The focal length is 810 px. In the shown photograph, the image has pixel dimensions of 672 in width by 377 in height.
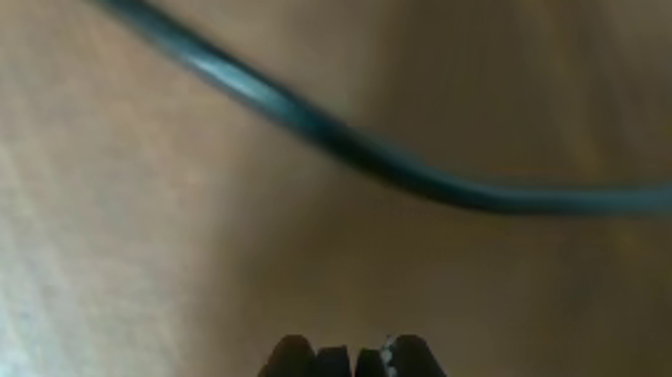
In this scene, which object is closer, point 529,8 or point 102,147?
point 102,147

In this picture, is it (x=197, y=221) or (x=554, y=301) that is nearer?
(x=197, y=221)

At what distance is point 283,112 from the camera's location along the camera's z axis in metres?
0.179

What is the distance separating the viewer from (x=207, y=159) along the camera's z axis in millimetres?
174

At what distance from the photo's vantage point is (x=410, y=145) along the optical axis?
0.186m

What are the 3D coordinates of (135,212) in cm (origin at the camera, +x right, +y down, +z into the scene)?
(-4.2, 0.5, 17.0)

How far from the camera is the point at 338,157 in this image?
7.14 inches

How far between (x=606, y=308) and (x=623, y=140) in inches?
1.64

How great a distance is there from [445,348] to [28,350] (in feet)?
0.288

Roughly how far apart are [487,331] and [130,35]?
0.339 ft

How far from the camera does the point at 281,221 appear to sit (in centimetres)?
17.7

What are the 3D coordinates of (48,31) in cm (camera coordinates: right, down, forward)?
(-6.0, -3.3, 16.7)

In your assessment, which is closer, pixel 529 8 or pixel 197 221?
pixel 197 221

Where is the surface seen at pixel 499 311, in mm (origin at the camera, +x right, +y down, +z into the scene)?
(38, 28, 189)

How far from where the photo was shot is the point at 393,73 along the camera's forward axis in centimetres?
18.5

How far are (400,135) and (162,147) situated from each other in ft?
0.175

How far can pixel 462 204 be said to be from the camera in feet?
0.617

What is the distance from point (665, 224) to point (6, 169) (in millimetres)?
154

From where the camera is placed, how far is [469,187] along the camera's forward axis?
0.189m

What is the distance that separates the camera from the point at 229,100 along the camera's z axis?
176 mm
